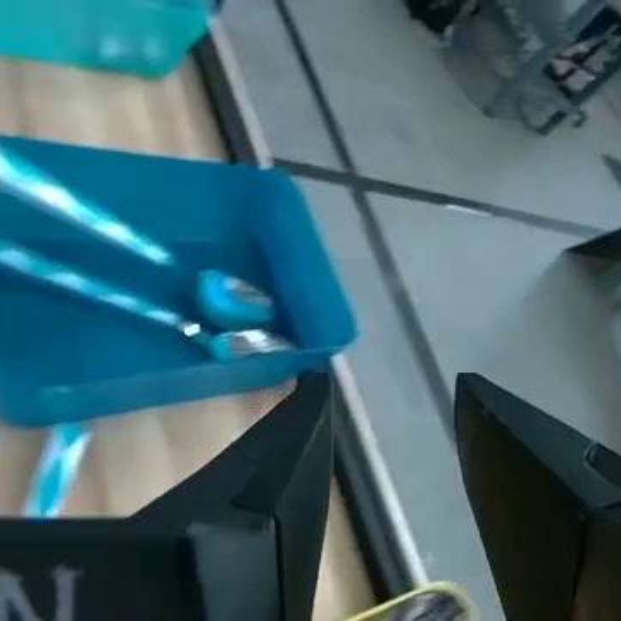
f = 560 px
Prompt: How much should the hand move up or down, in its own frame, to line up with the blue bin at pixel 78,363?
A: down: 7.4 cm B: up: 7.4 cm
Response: A

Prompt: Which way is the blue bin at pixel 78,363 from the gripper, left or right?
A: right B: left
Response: B

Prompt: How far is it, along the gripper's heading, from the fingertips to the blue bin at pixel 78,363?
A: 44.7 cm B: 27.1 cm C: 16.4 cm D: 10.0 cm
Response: C

